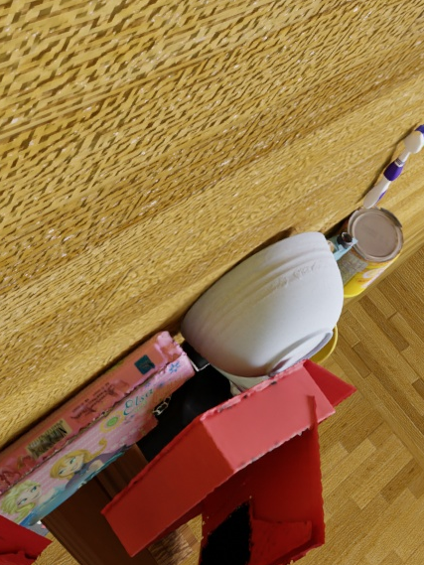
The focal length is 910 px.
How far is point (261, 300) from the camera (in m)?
0.741
